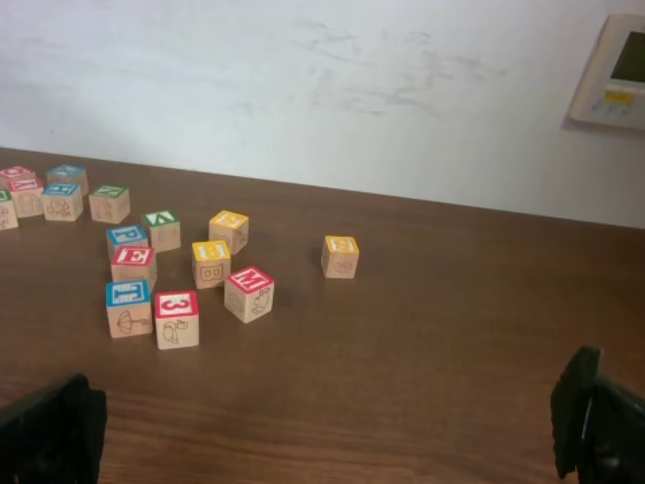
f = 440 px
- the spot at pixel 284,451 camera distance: 26.7cm.
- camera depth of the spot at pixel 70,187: 45.3cm.
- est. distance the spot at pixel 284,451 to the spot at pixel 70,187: 35.9cm.
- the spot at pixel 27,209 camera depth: 44.3cm.
